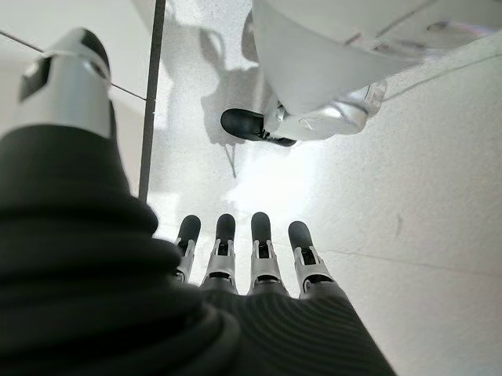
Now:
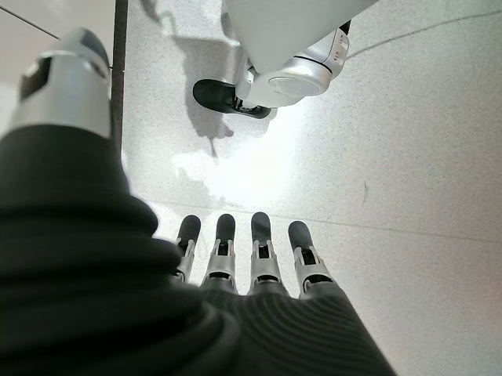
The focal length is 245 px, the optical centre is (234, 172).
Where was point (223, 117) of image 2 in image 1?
[249, 144]
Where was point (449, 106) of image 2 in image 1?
[489, 137]
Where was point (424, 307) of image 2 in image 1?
[461, 350]
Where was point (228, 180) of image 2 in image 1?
[253, 207]
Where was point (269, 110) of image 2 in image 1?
[297, 141]
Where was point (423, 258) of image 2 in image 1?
[461, 297]
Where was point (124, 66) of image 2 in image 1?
[155, 96]
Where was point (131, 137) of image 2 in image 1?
[159, 163]
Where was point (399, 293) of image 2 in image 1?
[434, 334]
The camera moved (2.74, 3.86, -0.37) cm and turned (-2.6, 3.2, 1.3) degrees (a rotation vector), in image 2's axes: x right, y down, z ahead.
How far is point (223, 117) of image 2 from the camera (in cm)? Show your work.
In image 1: (249, 144)
Lens distortion: small
Without the rotation = (249, 144) rotated by (2.6, -3.2, -1.3) degrees = (235, 133)
Disparity in y = 133 - 117 = 16 px
Pixels from centre = 133 - 172 = -39 px
Depth = (focal length × move down - pixels from centre × move ahead) / disparity = (245 × 3.86 - (-39) × (-0.37)) / 16 = (945.7 - 14.43) / 16 = 931.27 / 16 = 58.2 cm
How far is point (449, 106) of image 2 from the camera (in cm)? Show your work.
In image 1: (489, 137)
Lens distortion: too large to triangulate
Estimated depth ≈ 60.6 cm
